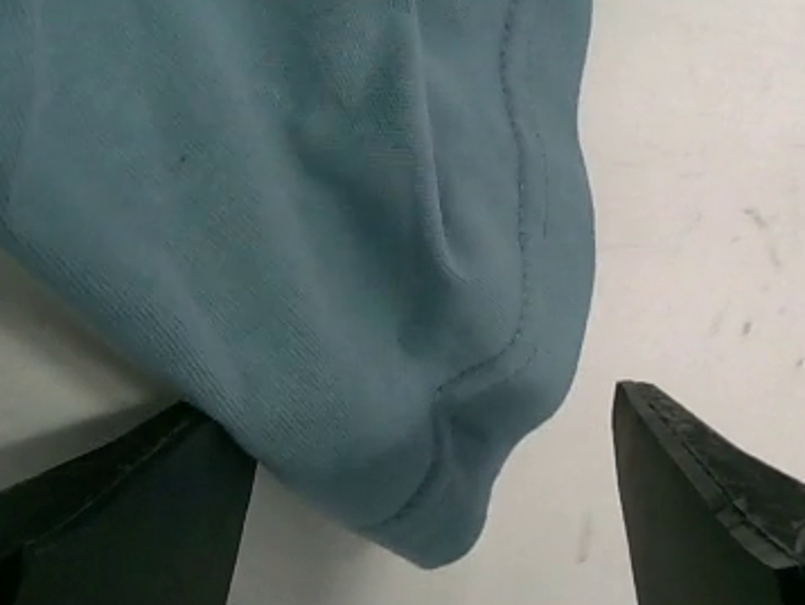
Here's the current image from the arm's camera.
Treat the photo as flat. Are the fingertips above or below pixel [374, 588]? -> above
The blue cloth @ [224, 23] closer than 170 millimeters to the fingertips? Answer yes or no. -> yes
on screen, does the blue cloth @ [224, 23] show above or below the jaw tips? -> above
